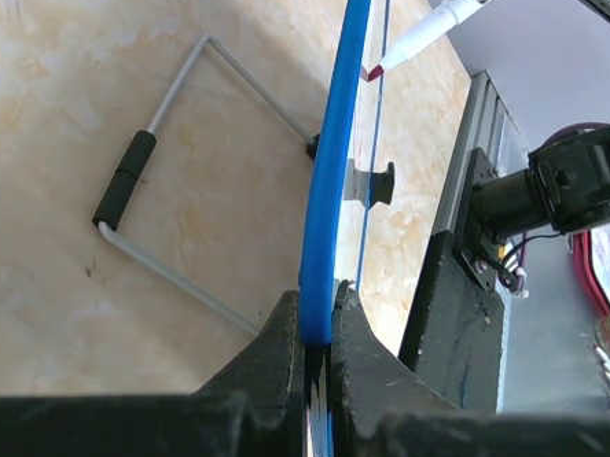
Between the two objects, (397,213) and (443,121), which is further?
(443,121)

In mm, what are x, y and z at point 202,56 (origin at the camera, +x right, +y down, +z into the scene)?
(-60, -100, 316)

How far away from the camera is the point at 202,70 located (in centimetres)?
31.2

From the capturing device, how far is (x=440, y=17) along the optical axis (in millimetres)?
180

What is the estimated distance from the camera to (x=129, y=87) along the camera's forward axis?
26.5cm

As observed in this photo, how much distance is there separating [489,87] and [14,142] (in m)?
0.710

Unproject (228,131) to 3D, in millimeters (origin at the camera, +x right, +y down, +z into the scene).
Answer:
(-44, -56, 313)

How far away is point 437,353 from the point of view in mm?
415

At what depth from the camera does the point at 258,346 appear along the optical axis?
0.334 feet

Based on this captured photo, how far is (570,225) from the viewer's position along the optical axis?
48.8 cm

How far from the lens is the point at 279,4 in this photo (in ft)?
1.318

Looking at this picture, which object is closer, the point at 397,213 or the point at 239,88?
the point at 239,88

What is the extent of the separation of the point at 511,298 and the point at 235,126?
0.397 metres

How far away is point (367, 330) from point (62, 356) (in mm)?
140

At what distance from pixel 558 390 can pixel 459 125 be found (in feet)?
1.089

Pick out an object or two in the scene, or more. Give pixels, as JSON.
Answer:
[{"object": "wire stand", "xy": [165, 213]}]

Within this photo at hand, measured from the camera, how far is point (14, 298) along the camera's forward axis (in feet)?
0.637

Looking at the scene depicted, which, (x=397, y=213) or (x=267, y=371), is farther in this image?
(x=397, y=213)
